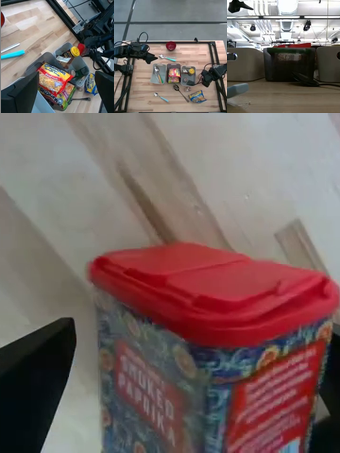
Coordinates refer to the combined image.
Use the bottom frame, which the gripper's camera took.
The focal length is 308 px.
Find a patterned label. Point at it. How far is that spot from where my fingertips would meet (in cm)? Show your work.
Where the fingertips would meet: at (194, 332), depth ≈ 10.9 cm
Patterned label: at (216, 382), depth ≈ 6.1 cm
Forward = object depth − fingertip depth = 6.1 − 10.9 = -4.8 cm
Right of the fingertips ≈ 0.0 cm
Down from the fingertips ≈ 0.2 cm
Straight-line distance = √(forward² + right² + down²) = √((-4.8)² + 0.0² + 0.2²) = 4.8 cm
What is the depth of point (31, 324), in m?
0.126
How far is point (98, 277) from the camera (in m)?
0.091
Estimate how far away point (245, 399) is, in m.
0.064
